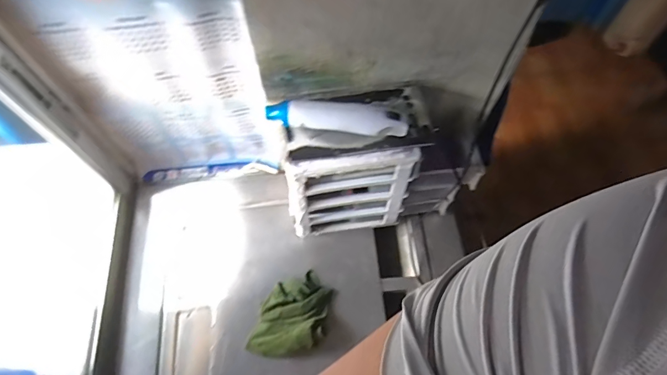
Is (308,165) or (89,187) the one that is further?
(89,187)

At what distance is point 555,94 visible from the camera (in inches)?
66.81

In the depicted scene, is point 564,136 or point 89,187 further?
point 564,136

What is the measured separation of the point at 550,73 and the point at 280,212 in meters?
1.474

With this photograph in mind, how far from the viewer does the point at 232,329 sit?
0.761 meters

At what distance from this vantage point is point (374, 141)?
2.092 feet

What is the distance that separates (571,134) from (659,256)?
1774mm

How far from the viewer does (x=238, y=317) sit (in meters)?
0.770

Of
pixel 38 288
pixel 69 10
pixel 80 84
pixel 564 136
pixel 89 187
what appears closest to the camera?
pixel 69 10

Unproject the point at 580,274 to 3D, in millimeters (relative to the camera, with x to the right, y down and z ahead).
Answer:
(84, 29, 136)

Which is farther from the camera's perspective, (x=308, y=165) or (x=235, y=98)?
(x=235, y=98)

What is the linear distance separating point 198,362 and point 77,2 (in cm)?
60.6

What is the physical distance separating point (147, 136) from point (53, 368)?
44.7 cm

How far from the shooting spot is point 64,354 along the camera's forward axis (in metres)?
0.717

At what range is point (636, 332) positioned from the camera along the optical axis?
0.398 feet

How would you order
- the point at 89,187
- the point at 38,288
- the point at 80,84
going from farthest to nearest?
the point at 89,187, the point at 38,288, the point at 80,84

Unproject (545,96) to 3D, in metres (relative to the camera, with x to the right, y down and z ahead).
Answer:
(0.893, -0.384, 1.697)

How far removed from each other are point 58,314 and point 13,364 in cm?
9.7

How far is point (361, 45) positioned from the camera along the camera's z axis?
0.593 m

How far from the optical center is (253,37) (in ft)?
1.877

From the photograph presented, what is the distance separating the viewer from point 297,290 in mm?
755

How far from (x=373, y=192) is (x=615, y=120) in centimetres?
140.9

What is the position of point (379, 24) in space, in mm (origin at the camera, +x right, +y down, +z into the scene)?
(64, -227, 561)
